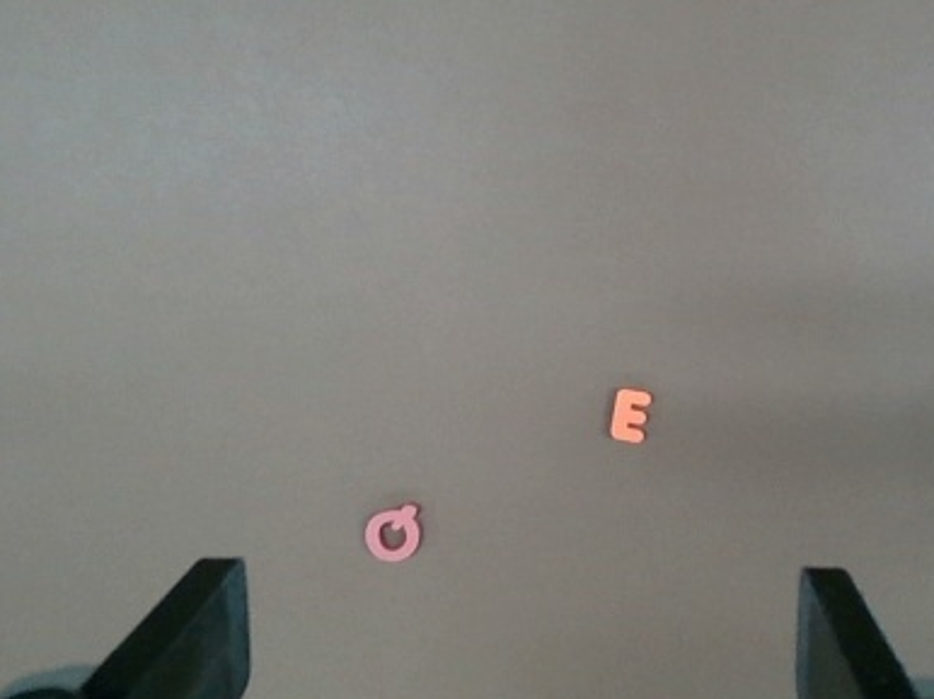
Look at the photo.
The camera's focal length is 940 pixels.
Along the approach axis, how far is the orange letter seen at (x=632, y=402) ahead of the jaws? In m, please.
approx. 0.407 metres
In this picture, the orange letter seen at (x=632, y=402) is left of the gripper or right?
right
